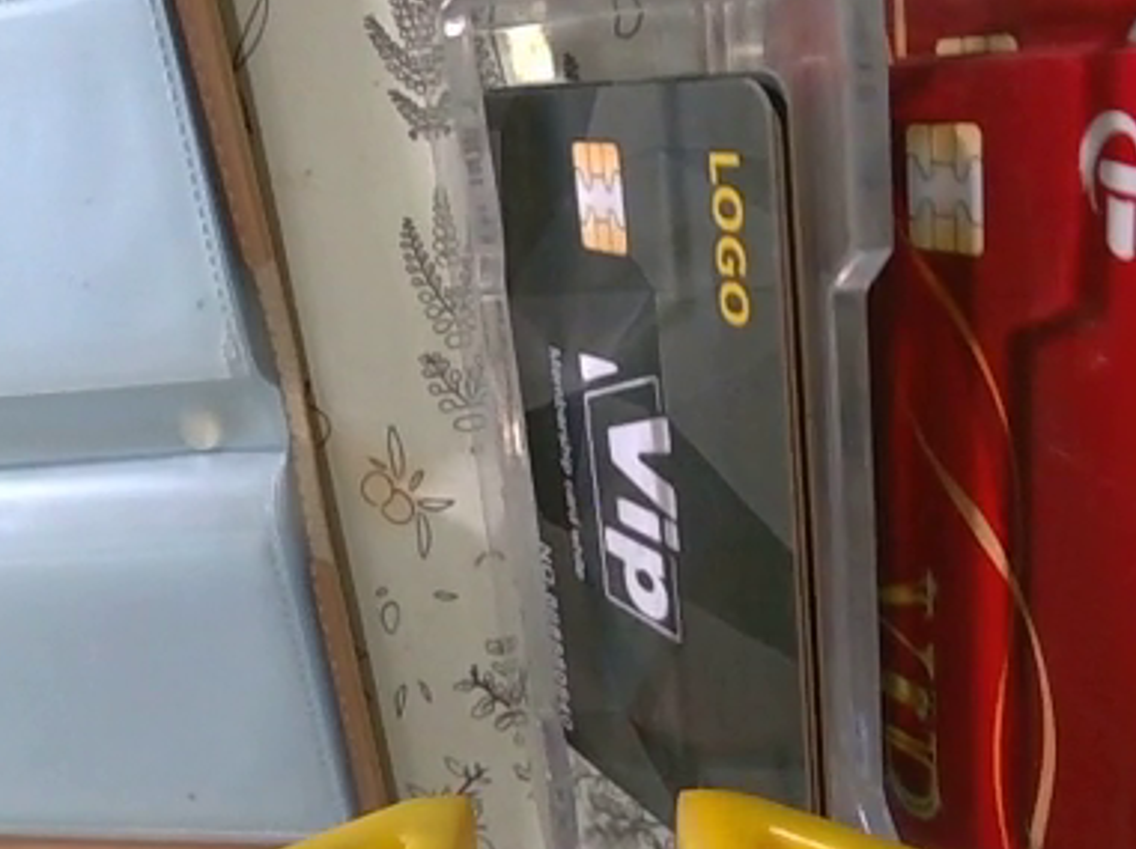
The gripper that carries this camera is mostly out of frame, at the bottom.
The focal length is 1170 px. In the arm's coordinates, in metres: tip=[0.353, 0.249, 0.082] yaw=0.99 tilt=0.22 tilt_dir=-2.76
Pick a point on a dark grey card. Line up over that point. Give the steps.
Dark grey card: pixel (675, 495)
Going straight down, the gripper lands at: (633, 625)
Gap right in the picture: about 0.006 m
Gap up in the picture: about 0.017 m
Picture right, in the arm's axes = (cos(yaw), sin(yaw)) = (cos(0.99), sin(0.99)) = (0.549, 0.836)
Picture up, in the arm's axes = (-sin(yaw), cos(yaw)) = (-0.836, 0.549)
Move = gap right * picture right + gap up * picture up = 0.006 * (0.549, 0.836) + 0.017 * (-0.836, 0.549) = (-0.011, 0.014) m
Goal = tip + move = (0.353, 0.249) + (-0.011, 0.014) = (0.342, 0.263) m
Distance to move = sqrt((-0.011)^2 + 0.014^2) = 0.018 m
Already lined up (within 0.02 m)? 0.018 < 0.02, so yes
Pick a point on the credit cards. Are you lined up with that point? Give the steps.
Credit cards: pixel (1092, 466)
Going straight down, the gripper lands at: (633, 625)
Gap right in the picture: about 0.040 m
Gap up in the picture: about 0.029 m
Picture right, in the arm's axes = (cos(yaw), sin(yaw)) = (cos(0.99), sin(0.99)) = (0.549, 0.836)
Picture up, in the arm's axes = (-sin(yaw), cos(yaw)) = (-0.836, 0.549)
Move = gap right * picture right + gap up * picture up = 0.040 * (0.549, 0.836) + 0.029 * (-0.836, 0.549) = (-0.002, 0.049) m
Goal = tip + move = (0.353, 0.249) + (-0.002, 0.049) = (0.351, 0.298) m
Distance to move = sqrt((-0.002)^2 + 0.049^2) = 0.049 m
Lined up (within 0.02 m)? 0.049 >= 0.02, so no
